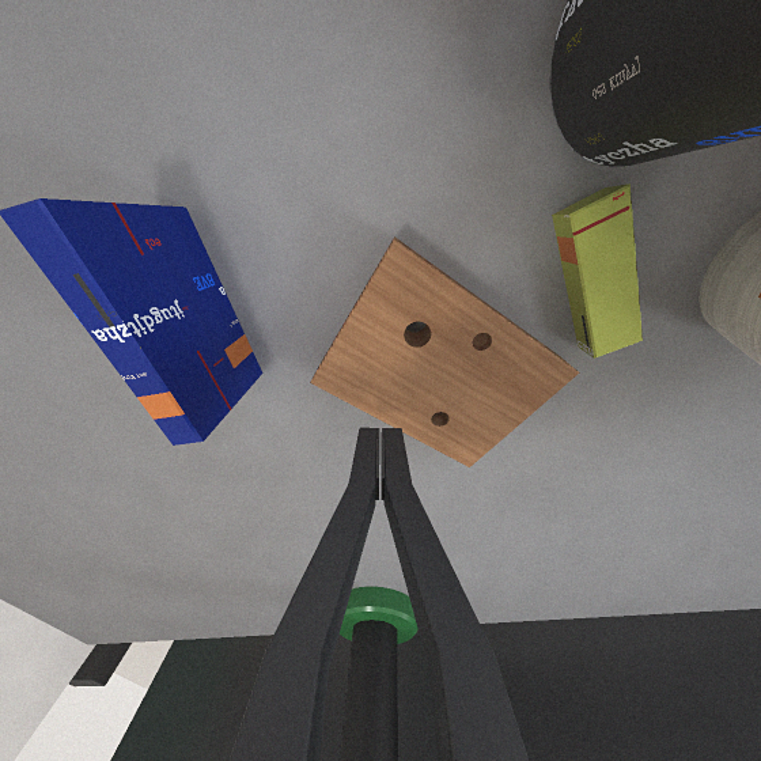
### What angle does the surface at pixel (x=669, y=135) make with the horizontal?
90 degrees

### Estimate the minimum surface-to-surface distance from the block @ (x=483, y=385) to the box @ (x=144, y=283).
3.4 cm

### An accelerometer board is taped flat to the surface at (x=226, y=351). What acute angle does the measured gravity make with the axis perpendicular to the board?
90 degrees

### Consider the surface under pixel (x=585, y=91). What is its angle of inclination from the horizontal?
90 degrees

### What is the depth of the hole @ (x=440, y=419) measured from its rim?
1.0 cm

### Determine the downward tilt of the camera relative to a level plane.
60 degrees

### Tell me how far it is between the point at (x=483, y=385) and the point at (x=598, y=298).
6.0 cm

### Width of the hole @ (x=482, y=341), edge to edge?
0.9 cm

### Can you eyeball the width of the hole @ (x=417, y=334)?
1.3 cm

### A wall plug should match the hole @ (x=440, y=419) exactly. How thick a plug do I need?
1.0 cm

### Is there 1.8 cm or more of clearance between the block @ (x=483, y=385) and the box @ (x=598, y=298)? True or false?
false

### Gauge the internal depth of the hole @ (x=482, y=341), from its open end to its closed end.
0.5 cm

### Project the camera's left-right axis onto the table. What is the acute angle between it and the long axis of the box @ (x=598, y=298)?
62 degrees

